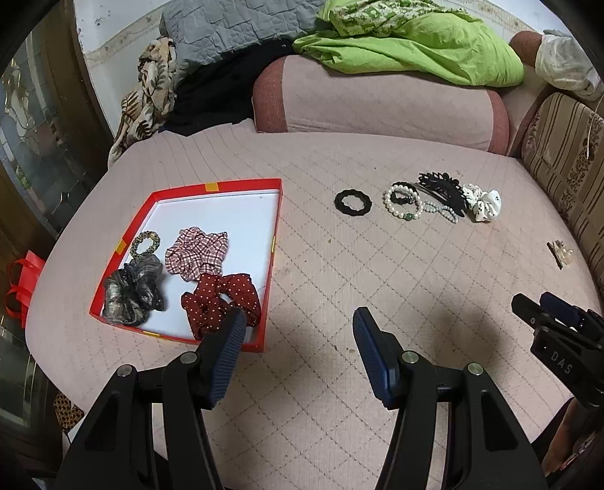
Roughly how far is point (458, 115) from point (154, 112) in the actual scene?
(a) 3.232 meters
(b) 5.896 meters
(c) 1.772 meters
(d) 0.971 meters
(d) 0.971 meters
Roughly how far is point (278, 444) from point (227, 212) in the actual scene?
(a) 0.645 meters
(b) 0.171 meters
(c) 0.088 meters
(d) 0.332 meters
(d) 0.332 meters
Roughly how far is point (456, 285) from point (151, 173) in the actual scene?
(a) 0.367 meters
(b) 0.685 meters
(b) 0.685 meters
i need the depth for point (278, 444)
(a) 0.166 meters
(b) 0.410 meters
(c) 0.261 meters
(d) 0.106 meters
(a) 0.166 meters
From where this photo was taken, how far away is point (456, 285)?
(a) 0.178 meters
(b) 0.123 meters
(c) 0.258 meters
(c) 0.258 meters
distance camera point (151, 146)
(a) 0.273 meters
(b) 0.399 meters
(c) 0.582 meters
(c) 0.582 meters
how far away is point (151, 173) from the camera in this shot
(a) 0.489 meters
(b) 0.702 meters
(a) 0.489 meters
